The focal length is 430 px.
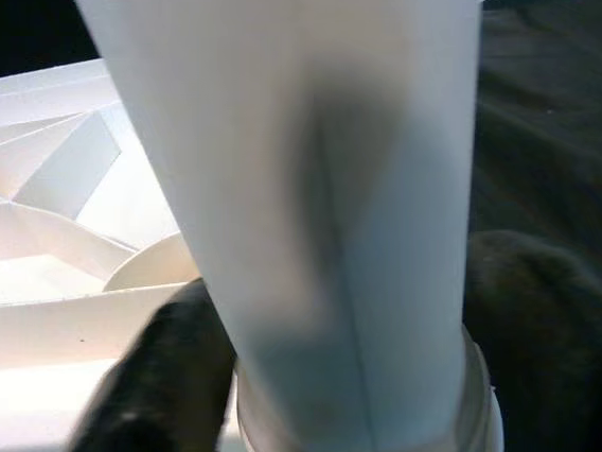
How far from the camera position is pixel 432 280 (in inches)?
2.13

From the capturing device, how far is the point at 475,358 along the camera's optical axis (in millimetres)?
68

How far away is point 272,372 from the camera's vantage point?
2.43 inches

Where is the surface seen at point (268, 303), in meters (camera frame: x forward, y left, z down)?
(0.055, 0.004, 0.010)

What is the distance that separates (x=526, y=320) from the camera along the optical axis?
0.215 feet

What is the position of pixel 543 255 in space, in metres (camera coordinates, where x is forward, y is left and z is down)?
(0.070, -0.040, 0.005)

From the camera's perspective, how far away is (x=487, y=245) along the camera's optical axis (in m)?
0.076

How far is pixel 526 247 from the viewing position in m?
0.073

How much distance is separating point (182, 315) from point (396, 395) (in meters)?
0.035

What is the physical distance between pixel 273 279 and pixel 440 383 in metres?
0.029

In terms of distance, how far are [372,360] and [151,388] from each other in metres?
0.031

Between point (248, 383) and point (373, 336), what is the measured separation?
0.025m

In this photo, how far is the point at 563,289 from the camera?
6.3cm

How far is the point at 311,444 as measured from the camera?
0.066 m

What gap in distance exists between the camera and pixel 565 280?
64 mm

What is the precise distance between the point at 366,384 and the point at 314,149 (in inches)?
1.27

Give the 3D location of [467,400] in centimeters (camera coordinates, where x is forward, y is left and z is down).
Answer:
(6.5, -2.6, 2.7)
